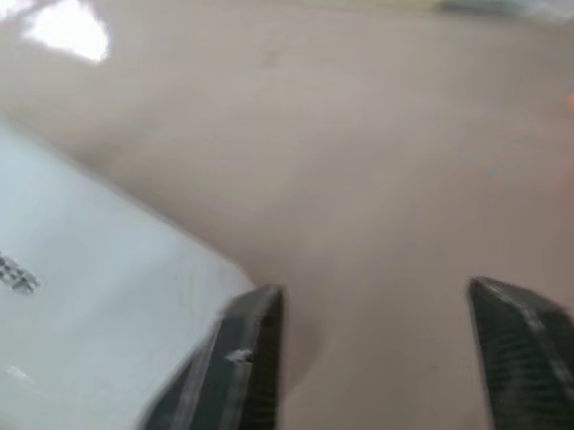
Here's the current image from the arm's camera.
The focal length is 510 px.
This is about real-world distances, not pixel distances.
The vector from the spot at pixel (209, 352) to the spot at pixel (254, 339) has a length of 0.3 in.
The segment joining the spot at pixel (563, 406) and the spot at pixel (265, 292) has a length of 2.0 in.
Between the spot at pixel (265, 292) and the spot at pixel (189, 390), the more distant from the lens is the spot at pixel (265, 292).
